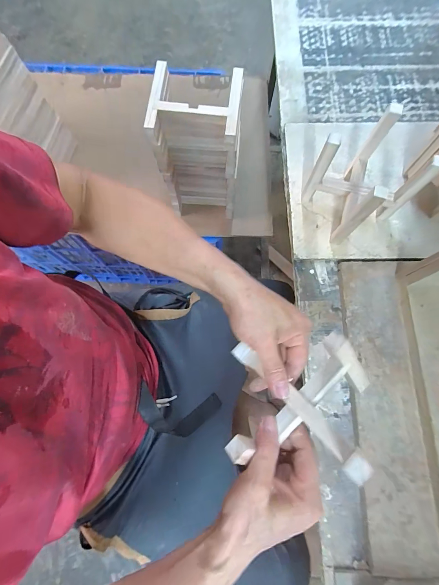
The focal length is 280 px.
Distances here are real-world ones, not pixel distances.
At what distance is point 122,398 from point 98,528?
0.784 ft

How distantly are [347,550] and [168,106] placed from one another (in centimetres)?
74.5

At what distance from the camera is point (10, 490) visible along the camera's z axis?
17.4 centimetres

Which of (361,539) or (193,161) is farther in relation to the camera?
(193,161)

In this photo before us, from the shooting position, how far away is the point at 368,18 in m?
0.657

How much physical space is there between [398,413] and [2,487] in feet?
1.608

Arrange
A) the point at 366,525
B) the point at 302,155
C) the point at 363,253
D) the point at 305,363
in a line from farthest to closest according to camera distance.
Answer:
the point at 302,155, the point at 363,253, the point at 366,525, the point at 305,363

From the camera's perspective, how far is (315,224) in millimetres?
519

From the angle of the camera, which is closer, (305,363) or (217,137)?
(305,363)

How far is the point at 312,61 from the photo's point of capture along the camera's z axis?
629 mm

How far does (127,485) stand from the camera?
0.428 metres

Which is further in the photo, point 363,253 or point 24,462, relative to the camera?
point 363,253

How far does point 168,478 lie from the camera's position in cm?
45.7

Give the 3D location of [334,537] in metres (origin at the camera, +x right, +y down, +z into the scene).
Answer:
(0.165, 0.353, 0.405)

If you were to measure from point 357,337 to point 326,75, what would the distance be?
571mm

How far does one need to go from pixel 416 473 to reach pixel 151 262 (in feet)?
1.570

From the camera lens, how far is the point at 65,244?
856 mm

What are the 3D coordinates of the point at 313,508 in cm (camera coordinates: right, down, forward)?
(8.6, 19.8, 25.8)

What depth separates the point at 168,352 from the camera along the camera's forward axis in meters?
0.500

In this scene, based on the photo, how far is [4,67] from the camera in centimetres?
54.8

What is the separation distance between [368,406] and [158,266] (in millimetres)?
379

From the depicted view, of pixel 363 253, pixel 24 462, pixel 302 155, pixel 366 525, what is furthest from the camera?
pixel 302 155

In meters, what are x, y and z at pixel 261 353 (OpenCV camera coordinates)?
(0.043, 0.064, 0.297)
